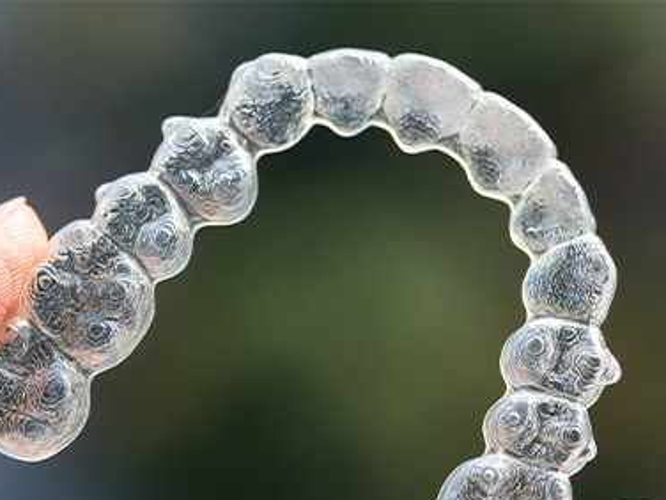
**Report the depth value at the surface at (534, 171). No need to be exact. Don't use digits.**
one hundred eighty-one millimetres

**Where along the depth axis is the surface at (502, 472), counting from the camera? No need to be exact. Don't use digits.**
one hundred seventy millimetres

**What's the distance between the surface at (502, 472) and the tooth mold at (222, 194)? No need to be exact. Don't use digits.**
thirty-nine millimetres

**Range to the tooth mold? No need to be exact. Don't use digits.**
one hundred seventy-seven millimetres

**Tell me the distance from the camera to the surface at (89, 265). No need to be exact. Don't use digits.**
one hundred seventy-six millimetres

